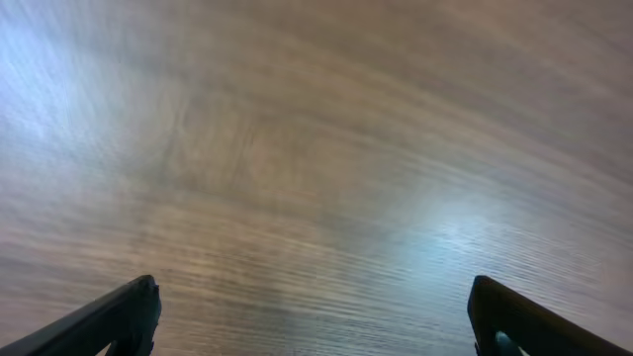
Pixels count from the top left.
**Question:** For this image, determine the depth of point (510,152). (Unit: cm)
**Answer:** It's roughly 22.8 centimetres from the lens.

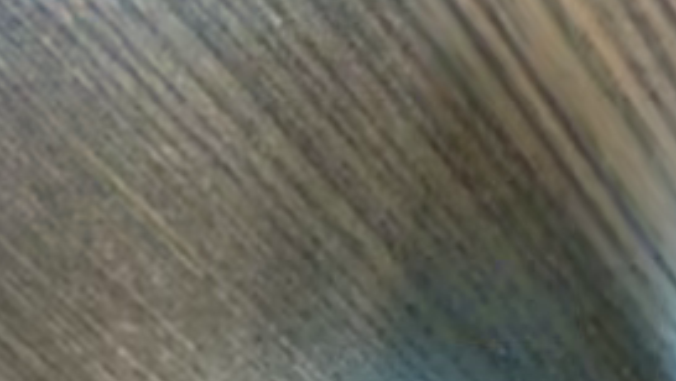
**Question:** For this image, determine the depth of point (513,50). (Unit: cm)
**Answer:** It's roughly 8.5 centimetres from the lens.

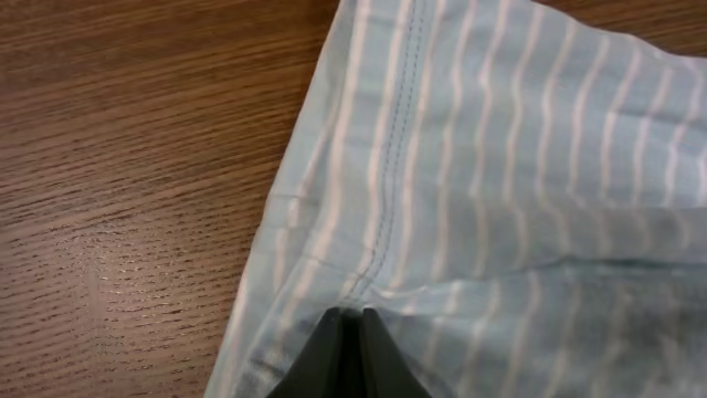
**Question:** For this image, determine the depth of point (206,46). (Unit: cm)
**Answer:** It's roughly 11.7 centimetres from the lens.

